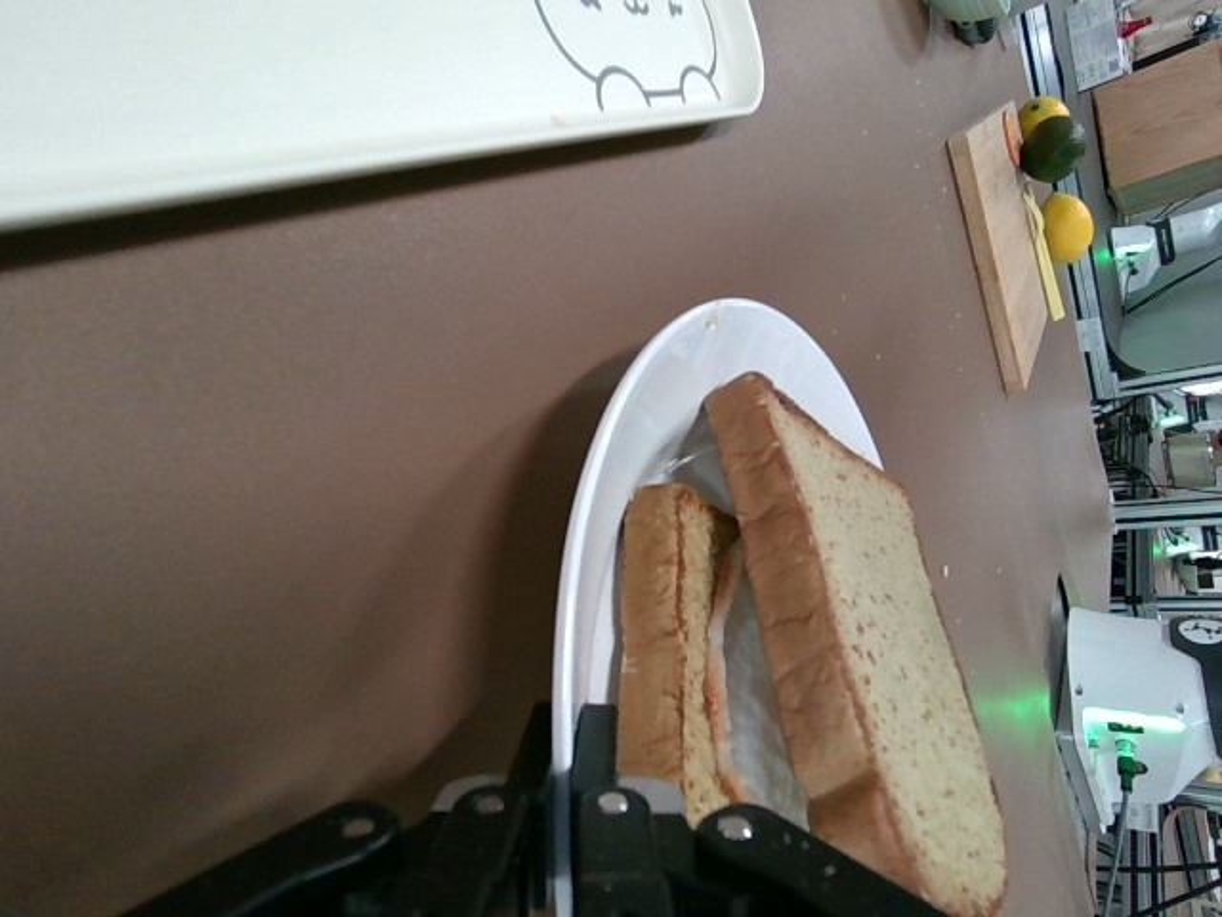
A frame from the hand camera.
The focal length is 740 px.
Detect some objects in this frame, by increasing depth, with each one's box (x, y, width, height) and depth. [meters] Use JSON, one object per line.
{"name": "white tray", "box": [0, 0, 764, 229], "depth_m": 0.122}
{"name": "bread slice", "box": [705, 373, 301, 544], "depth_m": 0.170}
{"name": "bread slice", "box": [617, 483, 120, 342], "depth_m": 0.184}
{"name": "wooden cutting board", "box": [947, 103, 101, 289], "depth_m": 0.692}
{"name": "green avocado", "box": [1020, 115, 66, 68], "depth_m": 0.829}
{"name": "yellow lemon", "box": [1018, 96, 53, 43], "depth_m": 0.865}
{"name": "yellow knife", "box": [1023, 183, 42, 138], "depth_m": 0.871}
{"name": "yellow lemon", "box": [1041, 193, 53, 71], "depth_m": 0.922}

